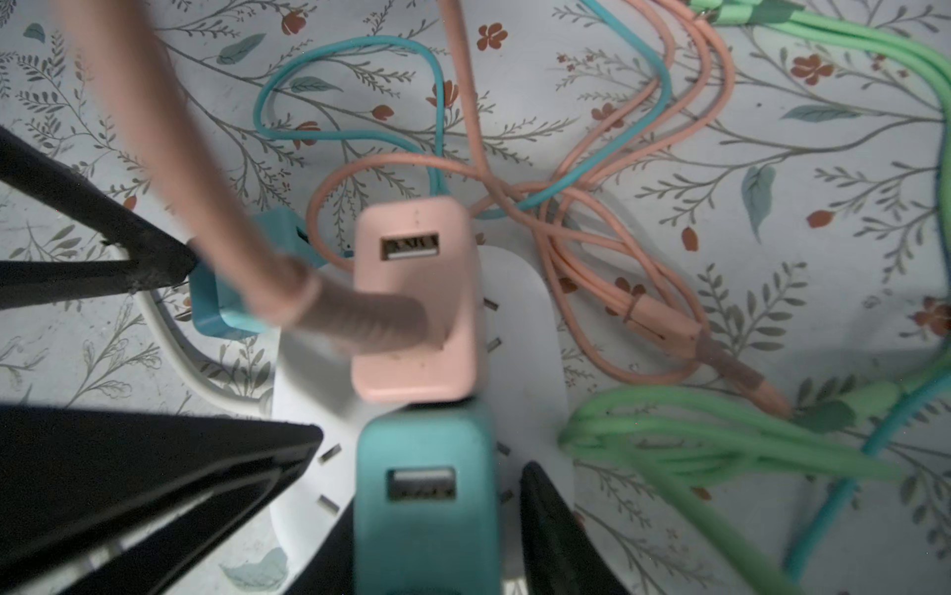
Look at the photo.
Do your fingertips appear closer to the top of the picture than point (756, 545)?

Yes.

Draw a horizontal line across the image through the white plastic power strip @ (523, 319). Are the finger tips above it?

No.

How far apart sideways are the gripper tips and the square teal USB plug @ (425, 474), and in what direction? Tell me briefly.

Close to 0.5 centimetres to the left.

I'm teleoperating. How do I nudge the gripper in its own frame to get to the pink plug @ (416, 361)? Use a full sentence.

The move is 0.7 centimetres to the left, 4.7 centimetres up and 1.0 centimetres back.

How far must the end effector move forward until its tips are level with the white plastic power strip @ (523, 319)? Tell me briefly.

Looks like 3.2 centimetres.

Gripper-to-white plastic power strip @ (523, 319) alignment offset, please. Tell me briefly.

I'd say 2.2 centimetres to the right and 3.0 centimetres up.

